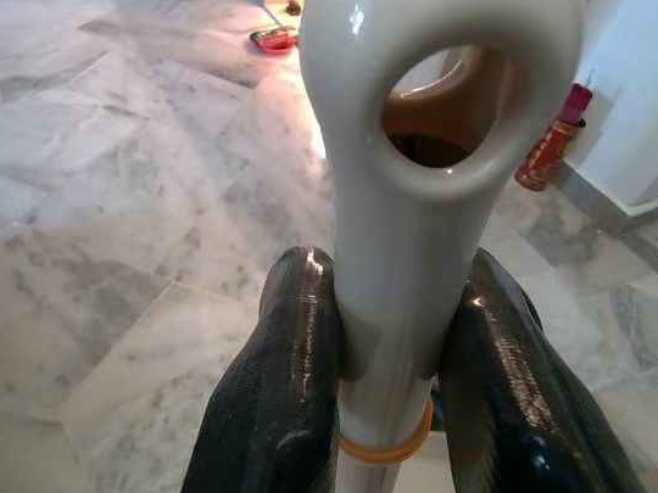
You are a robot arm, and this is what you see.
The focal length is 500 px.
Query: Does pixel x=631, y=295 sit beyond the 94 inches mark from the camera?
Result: no
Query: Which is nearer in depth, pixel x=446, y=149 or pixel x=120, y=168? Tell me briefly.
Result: Pixel x=446, y=149, I think.
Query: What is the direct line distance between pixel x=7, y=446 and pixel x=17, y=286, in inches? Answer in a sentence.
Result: They're about 11.4 inches apart.
